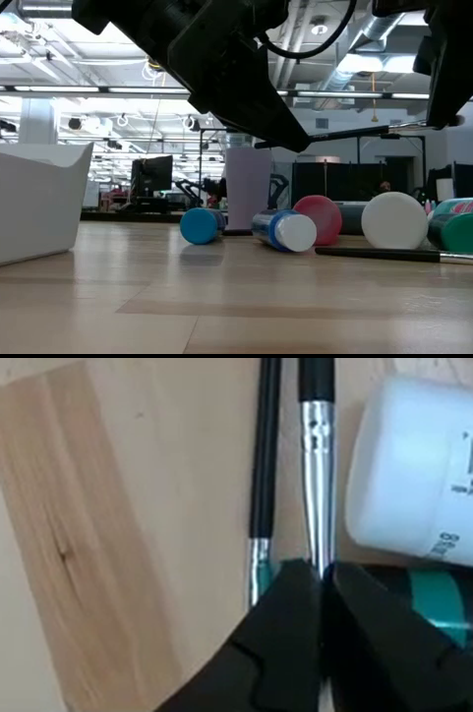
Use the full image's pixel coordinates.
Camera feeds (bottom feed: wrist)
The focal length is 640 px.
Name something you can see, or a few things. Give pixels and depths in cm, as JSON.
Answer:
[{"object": "metal ferrule", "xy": [317, 445], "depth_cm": 10.6}]

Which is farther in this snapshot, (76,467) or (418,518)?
(76,467)

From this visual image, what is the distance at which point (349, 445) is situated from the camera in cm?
20.4

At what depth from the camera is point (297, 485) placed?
0.677 feet

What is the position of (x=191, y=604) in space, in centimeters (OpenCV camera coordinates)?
(-1.4, 2.2, 21.0)

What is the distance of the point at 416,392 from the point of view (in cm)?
16.2

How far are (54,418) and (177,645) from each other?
83 mm

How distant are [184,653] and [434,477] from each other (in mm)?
99

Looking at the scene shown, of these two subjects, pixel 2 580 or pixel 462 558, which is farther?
pixel 2 580

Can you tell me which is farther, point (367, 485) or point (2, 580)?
point (2, 580)

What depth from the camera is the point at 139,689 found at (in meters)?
0.21

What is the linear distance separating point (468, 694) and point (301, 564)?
0.144 feet

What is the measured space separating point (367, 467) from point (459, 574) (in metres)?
0.04

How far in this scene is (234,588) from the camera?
0.21m

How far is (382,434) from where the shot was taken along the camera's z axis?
6.27 inches

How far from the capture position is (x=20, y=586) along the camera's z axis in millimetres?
212

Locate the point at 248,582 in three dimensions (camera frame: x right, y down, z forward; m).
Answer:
(0.004, 0.015, 0.207)

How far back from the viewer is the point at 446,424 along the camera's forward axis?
0.516ft
